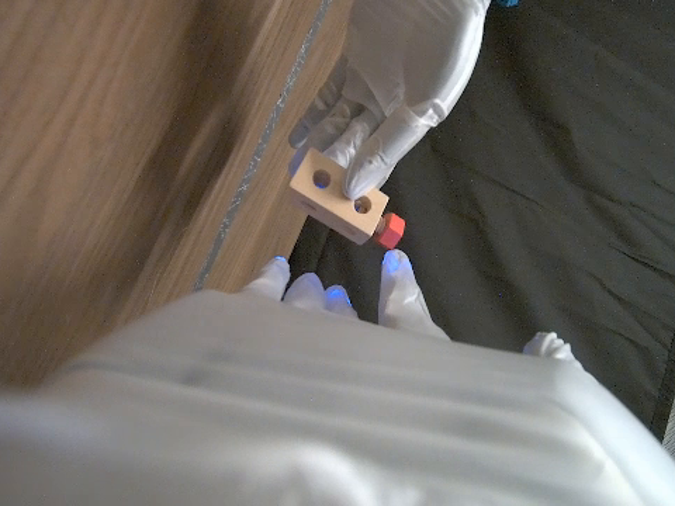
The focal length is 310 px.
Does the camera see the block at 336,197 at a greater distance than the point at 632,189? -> Nope
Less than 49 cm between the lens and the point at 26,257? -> Yep
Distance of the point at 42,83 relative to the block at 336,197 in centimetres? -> 15.4 cm
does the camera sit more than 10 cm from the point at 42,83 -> Yep
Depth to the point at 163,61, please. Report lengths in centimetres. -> 23.9 cm
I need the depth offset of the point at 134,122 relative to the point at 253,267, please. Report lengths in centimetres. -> -25.7 cm
